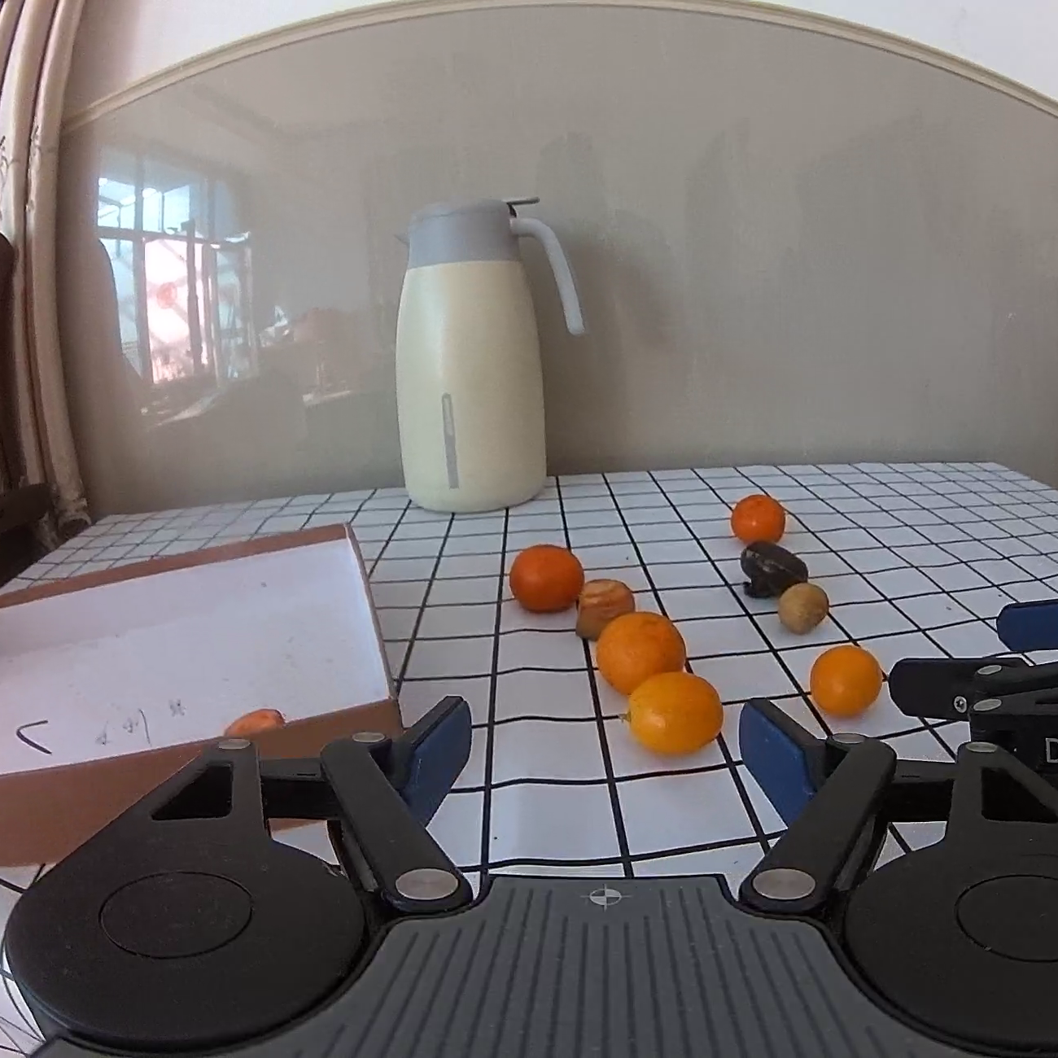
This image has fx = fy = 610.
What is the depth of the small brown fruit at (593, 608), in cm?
33.0
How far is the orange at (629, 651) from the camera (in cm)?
27.0
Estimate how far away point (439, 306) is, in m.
0.456
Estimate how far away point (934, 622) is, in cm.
32.3
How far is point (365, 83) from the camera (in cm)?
46.7
